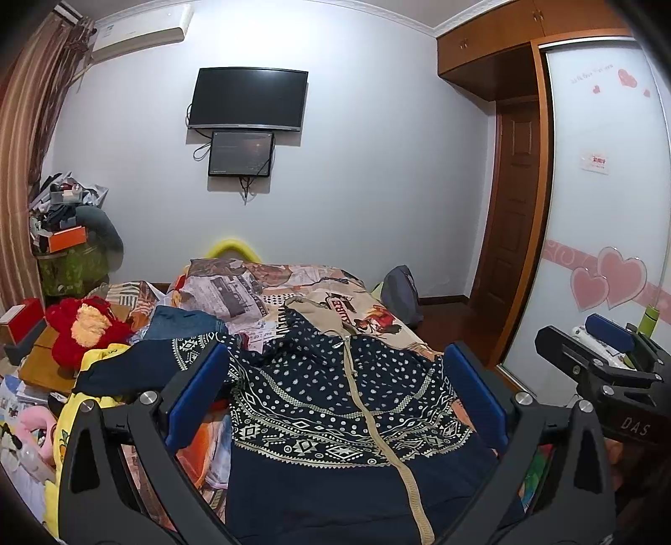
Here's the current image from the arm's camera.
Query: How much extra distance from the camera does the point at (136, 252) have compared with the navy zip hoodie located at (336, 403)?
[1] 938 millimetres [2] 441 millimetres
Result: [1]
Query: Estimate how far from the lens the printed quilt located at (269, 294) is.
[1] 900 millimetres [2] 2315 millimetres [3] 1443 millimetres
Result: [1]
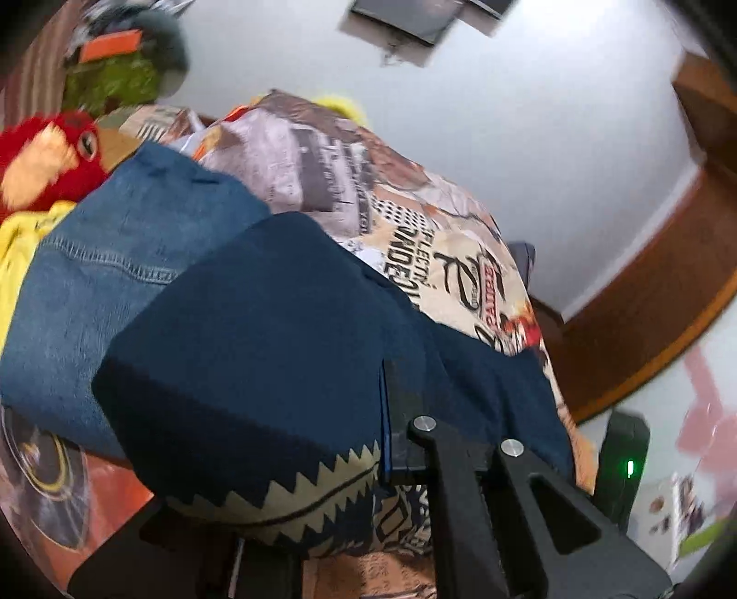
Query: How much extra distance from the camera does the point at (471, 124) have compared with the point at (476, 258)?
[1] 1745 millimetres [2] 325 millimetres [3] 997 millimetres [4] 569 millimetres
Result: [4]
Query: Estimate how far from the lens the newspaper-print bedspread located at (438, 239) is.
[1] 815 millimetres [2] 1325 millimetres [3] 2154 millimetres [4] 502 millimetres
Result: [4]
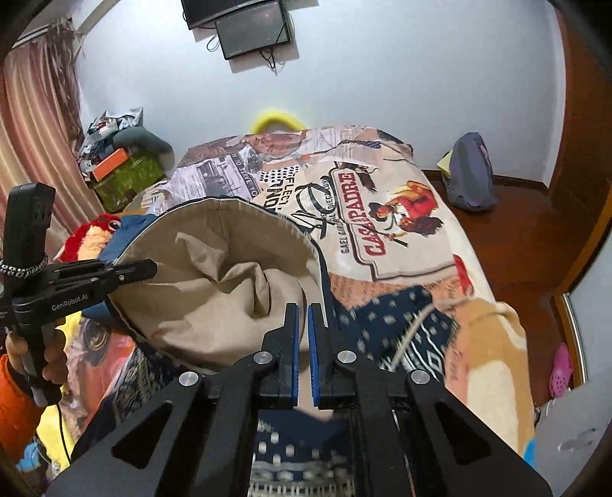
Query: How much extra distance from the camera does the grey backpack located at (470, 175) have compared with the printed blanket located at (383, 214)?
[1] 207 millimetres [2] 334 millimetres [3] 540 millimetres [4] 128 millimetres
Result: [3]
Query: Estimate how far from the lens the point at (270, 64) is.
[1] 1588 millimetres [2] 404 millimetres [3] 1006 millimetres [4] 638 millimetres
Result: [3]
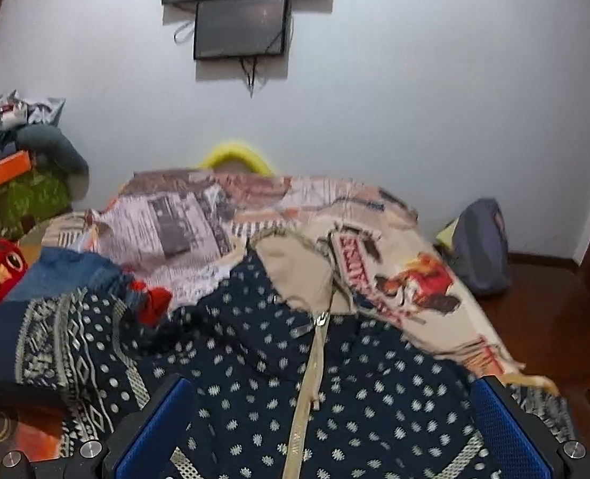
Query: How much extra distance from the camera does the tan-lined hood located at (295, 266) have compared with the navy patterned garment located at (340, 415)?
[1] 82 millimetres [2] 172 millimetres
Result: [2]
Query: Estimate how far from the lens the bed located at (393, 234) is.
[1] 669 millimetres [2] 1121 millimetres
Result: [1]
